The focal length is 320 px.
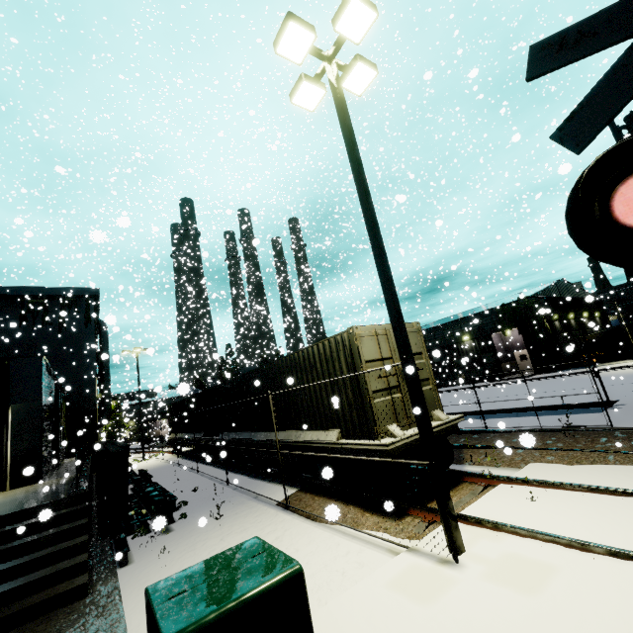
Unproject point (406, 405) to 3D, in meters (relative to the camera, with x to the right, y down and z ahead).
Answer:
(2.25, 2.20, 7.88)

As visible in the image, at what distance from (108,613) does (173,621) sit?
3.89 meters

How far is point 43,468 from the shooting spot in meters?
12.6

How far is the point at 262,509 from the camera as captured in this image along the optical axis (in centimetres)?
903

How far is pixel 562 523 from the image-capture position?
5047 mm

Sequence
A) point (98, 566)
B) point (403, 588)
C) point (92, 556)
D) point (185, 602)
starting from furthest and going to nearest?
point (92, 556)
point (98, 566)
point (403, 588)
point (185, 602)

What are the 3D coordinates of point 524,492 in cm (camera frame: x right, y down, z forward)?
(424, 358, 645)

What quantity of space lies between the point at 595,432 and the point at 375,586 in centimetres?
866

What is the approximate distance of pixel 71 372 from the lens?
26.9m

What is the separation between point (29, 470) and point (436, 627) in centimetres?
742

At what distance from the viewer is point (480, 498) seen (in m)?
6.55

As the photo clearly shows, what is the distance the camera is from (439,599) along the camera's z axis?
3924mm

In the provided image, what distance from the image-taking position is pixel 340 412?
8.21 meters

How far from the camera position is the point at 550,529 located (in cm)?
495

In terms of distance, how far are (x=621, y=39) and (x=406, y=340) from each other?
413cm

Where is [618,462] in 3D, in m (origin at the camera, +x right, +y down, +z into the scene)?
(6.60, 3.19, 6.91)

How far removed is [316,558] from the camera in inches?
229

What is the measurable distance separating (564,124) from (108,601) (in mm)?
9124

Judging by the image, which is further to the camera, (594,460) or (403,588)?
(594,460)

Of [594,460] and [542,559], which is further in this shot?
[594,460]

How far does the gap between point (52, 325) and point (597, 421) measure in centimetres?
3615

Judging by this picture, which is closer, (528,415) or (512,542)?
(512,542)

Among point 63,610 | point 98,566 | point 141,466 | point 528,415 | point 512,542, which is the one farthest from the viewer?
point 141,466
